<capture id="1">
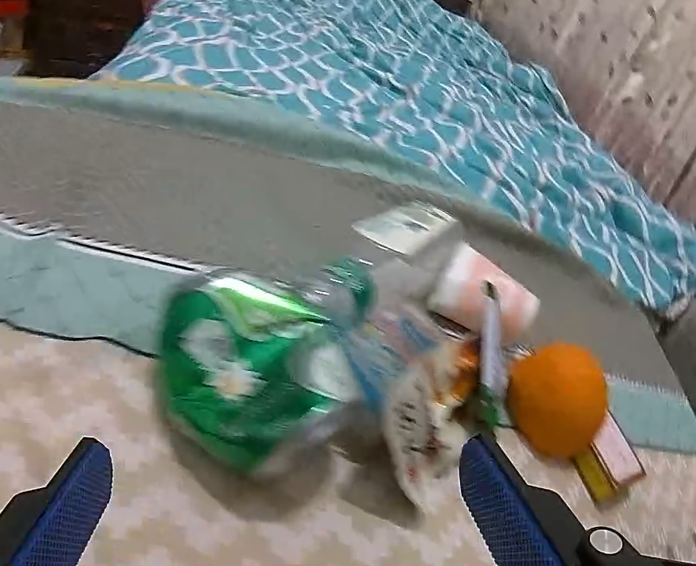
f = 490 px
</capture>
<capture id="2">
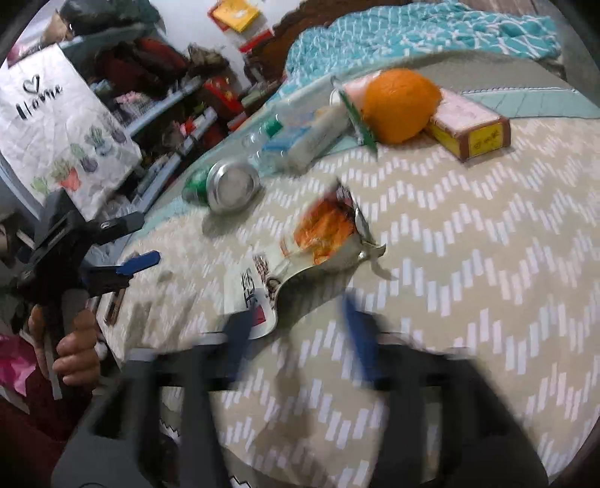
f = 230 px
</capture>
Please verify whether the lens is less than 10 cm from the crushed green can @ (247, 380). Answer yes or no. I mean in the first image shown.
no
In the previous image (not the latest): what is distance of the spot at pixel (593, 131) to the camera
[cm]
158.7 cm
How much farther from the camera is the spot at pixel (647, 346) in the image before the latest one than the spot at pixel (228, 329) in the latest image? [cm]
47.2 cm
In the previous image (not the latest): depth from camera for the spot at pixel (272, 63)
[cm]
86.3 cm
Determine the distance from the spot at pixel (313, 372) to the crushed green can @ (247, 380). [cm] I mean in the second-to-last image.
3.0 cm
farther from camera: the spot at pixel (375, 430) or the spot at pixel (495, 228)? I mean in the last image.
the spot at pixel (495, 228)
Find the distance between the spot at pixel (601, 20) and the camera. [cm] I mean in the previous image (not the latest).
147.0 cm
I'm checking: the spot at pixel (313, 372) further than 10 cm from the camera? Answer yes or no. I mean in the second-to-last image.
yes
